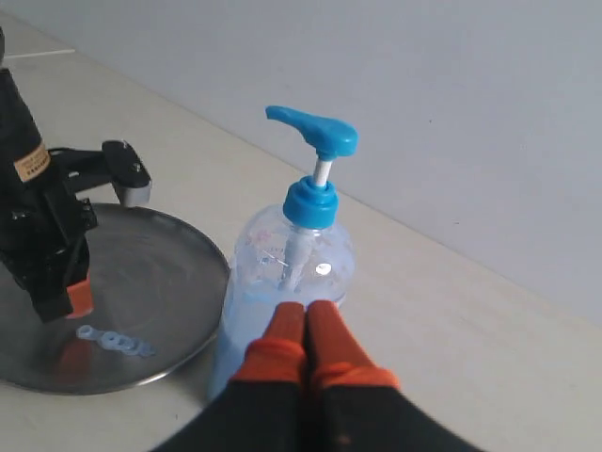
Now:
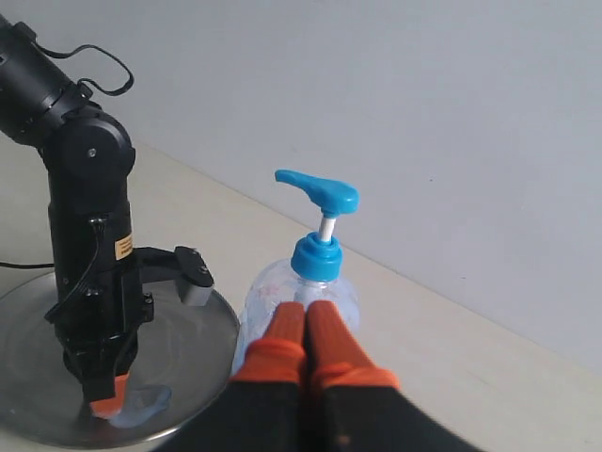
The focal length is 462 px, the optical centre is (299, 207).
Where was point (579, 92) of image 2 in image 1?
[593, 24]
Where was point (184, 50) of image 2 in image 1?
out of view
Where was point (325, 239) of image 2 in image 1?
[320, 184]
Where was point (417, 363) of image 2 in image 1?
[407, 306]
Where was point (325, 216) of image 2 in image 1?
[321, 158]
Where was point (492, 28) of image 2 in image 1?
out of view
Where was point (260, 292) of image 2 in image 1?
[250, 239]
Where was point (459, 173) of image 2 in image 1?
[459, 112]
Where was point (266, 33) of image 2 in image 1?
out of view
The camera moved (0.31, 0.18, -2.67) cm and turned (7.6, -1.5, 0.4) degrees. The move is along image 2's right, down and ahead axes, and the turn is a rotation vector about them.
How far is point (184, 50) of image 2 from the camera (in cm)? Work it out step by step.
Same point in image 1: out of view, so can't triangulate
Depth ≈ 78.6 cm
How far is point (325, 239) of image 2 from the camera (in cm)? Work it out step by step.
Same point in image 1: (320, 184)
Lens distortion: small
With the camera's turn undone = (320, 184) rotated by (-7.6, 1.5, -0.4) degrees = (332, 245)
Shift in x = 332 − 325 = 7 px, too small to triangulate
Depth ≈ 32.4 cm
